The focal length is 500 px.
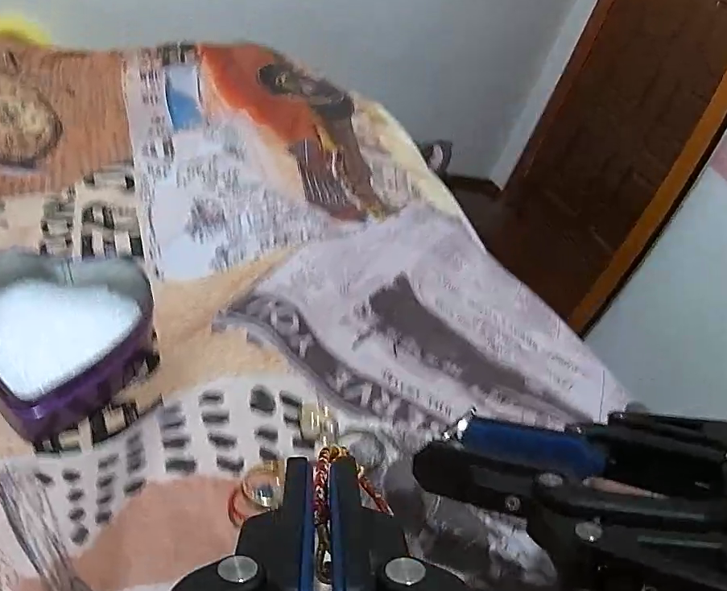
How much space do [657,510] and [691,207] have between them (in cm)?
123.3

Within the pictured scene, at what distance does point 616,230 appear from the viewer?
5.869 feet

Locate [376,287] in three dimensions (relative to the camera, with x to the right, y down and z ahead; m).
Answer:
(0.008, -0.006, 0.318)

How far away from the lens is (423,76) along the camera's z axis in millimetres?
1751

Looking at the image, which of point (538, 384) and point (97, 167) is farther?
point (97, 167)

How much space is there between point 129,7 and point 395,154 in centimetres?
97.9

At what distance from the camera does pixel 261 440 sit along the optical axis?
0.190 metres

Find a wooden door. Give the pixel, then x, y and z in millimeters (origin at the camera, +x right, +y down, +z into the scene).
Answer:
(678, 62), at (1214, -923, 1463)

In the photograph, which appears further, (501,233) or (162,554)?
(501,233)

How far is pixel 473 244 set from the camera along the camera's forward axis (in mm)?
469

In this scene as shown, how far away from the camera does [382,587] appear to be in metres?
0.071

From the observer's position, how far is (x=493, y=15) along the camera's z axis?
1.675 meters

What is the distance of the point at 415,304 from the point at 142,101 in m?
0.524

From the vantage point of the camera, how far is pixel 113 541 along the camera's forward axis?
0.456ft

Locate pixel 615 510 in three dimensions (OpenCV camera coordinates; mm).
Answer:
(66, 53, 107)

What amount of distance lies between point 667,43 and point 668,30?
5.6cm

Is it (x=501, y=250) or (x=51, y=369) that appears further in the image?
(x=501, y=250)

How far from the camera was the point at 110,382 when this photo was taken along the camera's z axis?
21.0 cm
